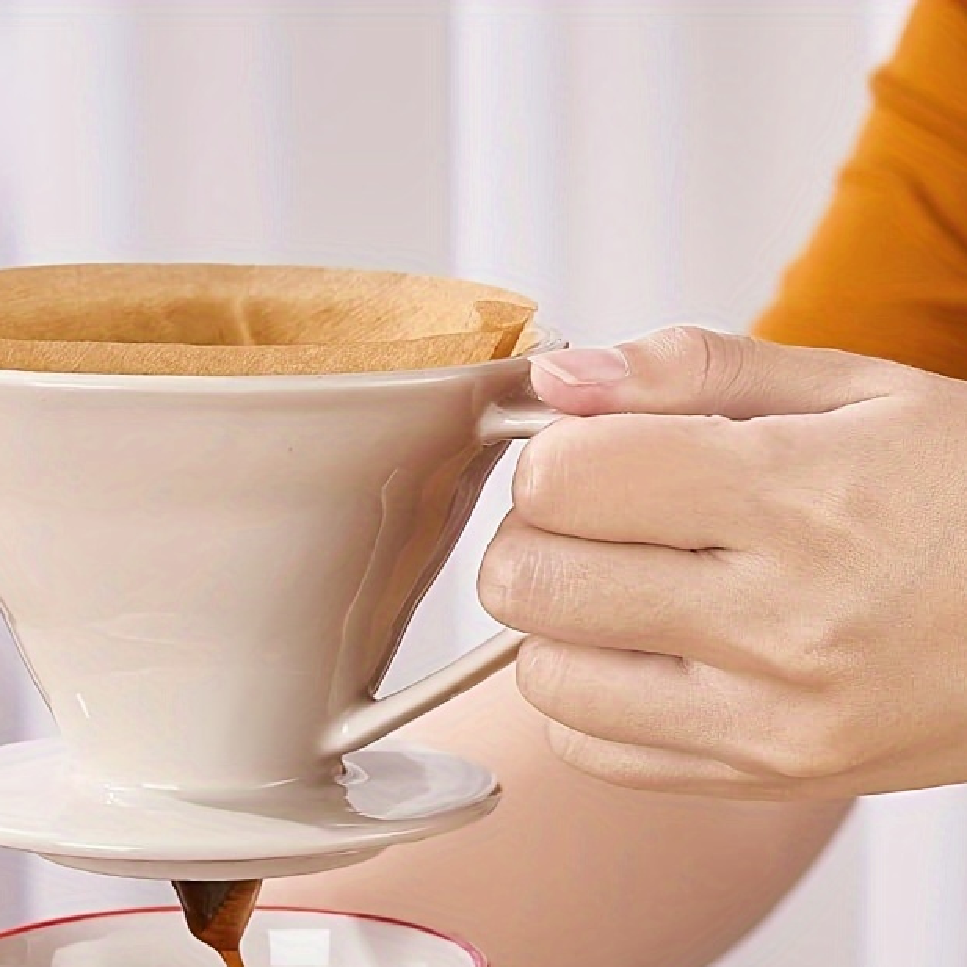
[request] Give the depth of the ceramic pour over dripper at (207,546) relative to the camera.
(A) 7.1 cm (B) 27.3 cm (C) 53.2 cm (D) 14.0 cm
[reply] (C) 53.2 cm
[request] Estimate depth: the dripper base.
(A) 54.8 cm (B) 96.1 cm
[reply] (A) 54.8 cm
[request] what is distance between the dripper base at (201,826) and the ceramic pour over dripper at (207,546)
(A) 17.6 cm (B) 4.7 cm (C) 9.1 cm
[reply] (B) 4.7 cm
